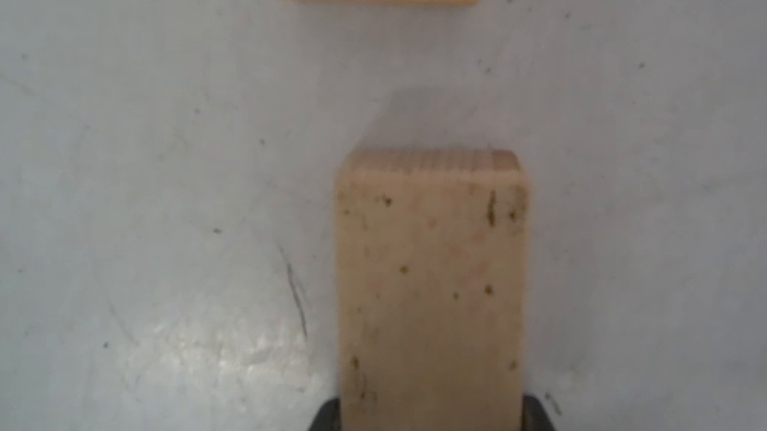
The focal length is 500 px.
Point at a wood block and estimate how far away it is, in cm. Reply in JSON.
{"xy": [432, 211], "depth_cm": 7.2}
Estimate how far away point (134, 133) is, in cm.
8.5
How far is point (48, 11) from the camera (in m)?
0.08
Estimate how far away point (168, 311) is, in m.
0.09
